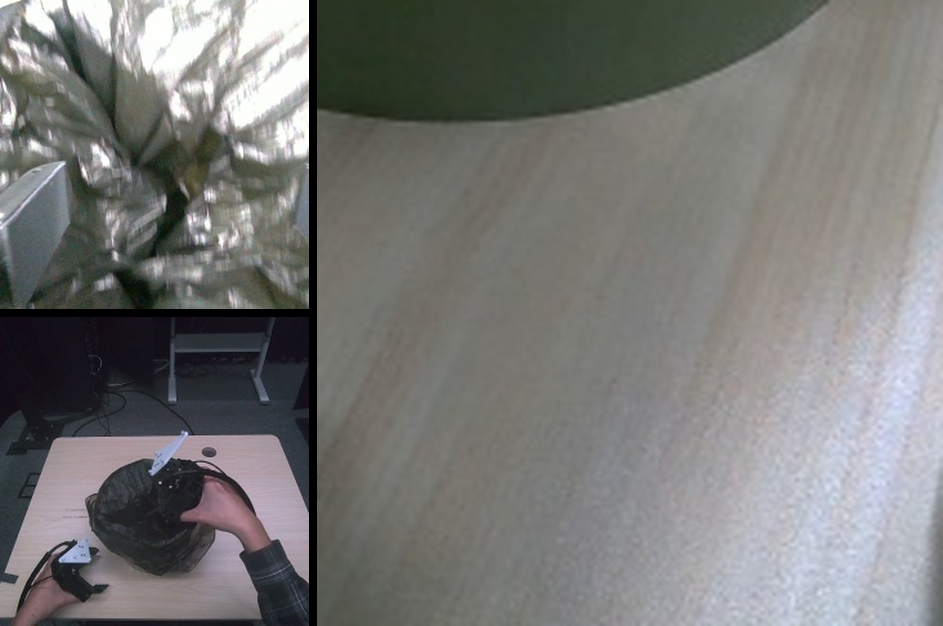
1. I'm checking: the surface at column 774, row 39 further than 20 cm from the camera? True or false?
false
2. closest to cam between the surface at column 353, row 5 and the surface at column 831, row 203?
the surface at column 353, row 5
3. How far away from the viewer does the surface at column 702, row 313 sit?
11.4 cm
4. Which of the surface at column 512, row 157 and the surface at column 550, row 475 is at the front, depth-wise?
the surface at column 550, row 475
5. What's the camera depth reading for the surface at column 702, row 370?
11.0 cm
